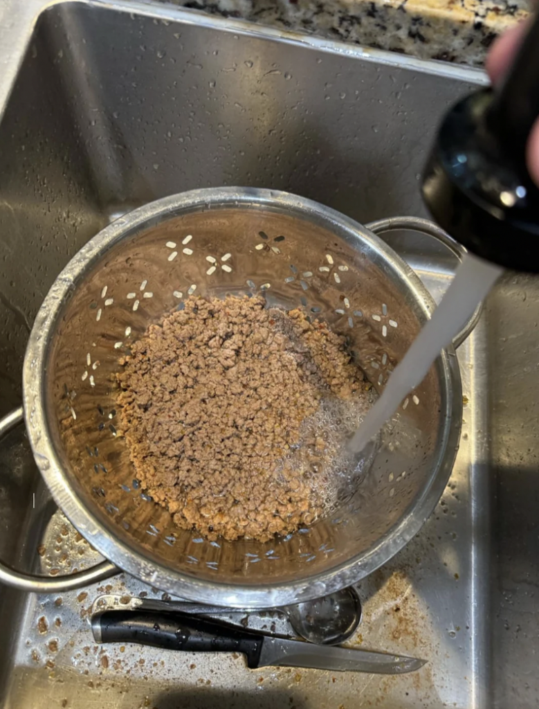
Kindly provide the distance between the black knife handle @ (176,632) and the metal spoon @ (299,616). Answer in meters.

0.089 meters

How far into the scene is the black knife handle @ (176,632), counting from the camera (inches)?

18.6 inches

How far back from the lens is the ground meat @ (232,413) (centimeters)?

51.3 centimeters

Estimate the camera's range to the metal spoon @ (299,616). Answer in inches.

20.0 inches

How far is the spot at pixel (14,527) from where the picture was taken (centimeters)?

51.1 centimeters

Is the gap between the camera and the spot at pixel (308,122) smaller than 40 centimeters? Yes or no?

no

